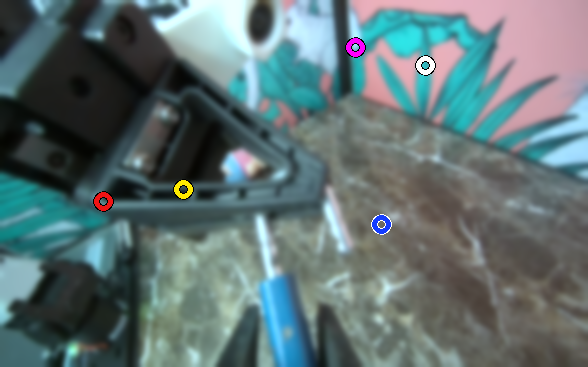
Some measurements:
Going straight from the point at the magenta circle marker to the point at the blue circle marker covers 51.7 cm.
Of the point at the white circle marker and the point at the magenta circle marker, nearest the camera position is the point at the white circle marker.
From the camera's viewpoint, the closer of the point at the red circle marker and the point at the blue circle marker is the point at the red circle marker.
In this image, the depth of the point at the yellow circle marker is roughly 7.7 cm.
